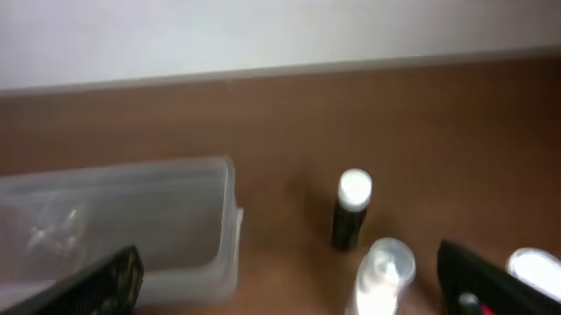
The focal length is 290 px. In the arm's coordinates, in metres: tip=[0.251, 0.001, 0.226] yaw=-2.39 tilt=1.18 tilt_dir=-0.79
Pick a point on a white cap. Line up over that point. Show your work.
White cap: at (355, 183)
Where the gripper would land: below the image
Gap right in the image ≈ 0.062 m
Gap up in the image ≈ 0.124 m
Image right, in the arm's axes = (cos(yaw), sin(yaw)) = (cos(-2.39), sin(-2.39)) = (-0.731, -0.683)
Image up, in the arm's axes = (-sin(yaw), cos(yaw)) = (0.683, -0.731)
Move = gap right * image right + gap up * image up = 0.062 * (-0.731, -0.683) + 0.124 * (0.683, -0.731) = (0.039, -0.133) m
Target = tip + move = (0.251, 0.001) + (0.039, -0.133) = (0.290, -0.132) m
Distance to move = sqrt(0.039^2 + (-0.133)^2) = 0.139 m
Lined up before the move (within 0.02 m)? 0.139 >= 0.02, so no
